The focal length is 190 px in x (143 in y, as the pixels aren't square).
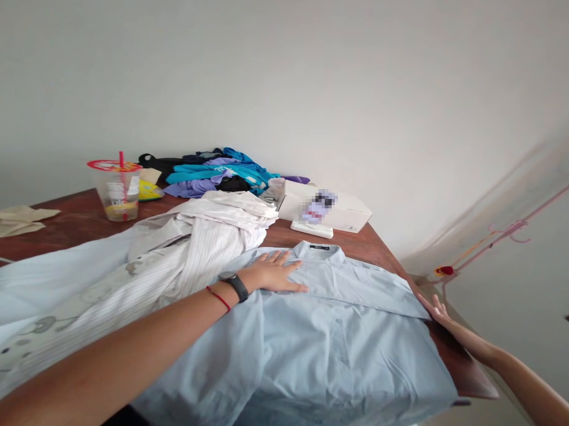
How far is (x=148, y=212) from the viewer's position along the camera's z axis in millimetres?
589

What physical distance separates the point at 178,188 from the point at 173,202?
0.243 ft

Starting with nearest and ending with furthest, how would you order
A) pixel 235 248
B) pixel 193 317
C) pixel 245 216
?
pixel 193 317 → pixel 235 248 → pixel 245 216

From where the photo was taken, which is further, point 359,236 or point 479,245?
point 479,245

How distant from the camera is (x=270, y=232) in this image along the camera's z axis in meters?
0.620

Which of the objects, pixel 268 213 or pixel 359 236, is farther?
pixel 359 236

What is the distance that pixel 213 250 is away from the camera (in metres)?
0.405

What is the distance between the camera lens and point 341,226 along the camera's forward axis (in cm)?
71.9

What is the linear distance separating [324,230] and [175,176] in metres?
0.583

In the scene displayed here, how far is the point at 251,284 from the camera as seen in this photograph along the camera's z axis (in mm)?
325

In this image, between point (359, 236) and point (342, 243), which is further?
point (359, 236)

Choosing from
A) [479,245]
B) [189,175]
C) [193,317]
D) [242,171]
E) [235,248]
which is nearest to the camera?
[193,317]

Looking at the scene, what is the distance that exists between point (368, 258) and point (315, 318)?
34.4cm

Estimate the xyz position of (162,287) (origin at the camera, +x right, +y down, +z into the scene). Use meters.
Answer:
(-0.184, 0.150, 0.318)

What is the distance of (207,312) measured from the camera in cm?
28.4

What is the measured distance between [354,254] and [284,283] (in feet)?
1.047

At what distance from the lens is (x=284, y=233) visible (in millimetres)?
620

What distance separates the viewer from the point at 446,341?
37.6cm

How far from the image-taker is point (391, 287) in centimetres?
48.3

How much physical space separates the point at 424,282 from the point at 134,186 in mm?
2190

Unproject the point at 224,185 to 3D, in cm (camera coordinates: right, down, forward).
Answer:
(-21.5, -13.5, 73.0)

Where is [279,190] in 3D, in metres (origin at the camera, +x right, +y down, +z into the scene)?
(-0.019, -0.125, 0.806)

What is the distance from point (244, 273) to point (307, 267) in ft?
0.671
